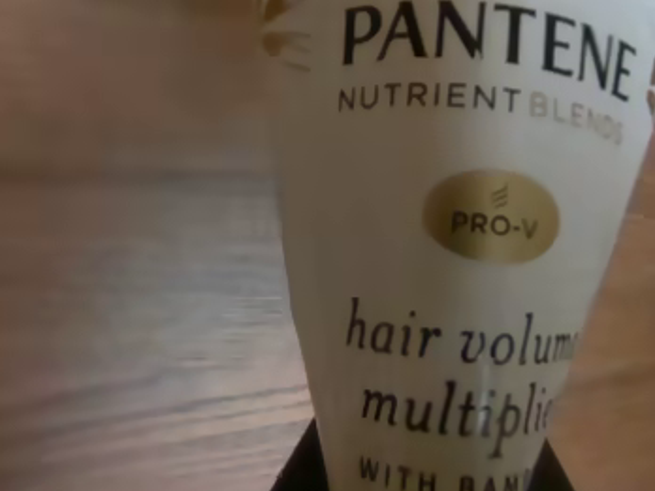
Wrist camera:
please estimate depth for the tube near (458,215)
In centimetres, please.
5.3
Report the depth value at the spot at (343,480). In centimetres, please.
5.9
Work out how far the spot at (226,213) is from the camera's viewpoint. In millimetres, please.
232
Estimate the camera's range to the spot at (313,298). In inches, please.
2.4
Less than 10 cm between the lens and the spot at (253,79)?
no
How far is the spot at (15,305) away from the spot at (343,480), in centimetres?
22.2
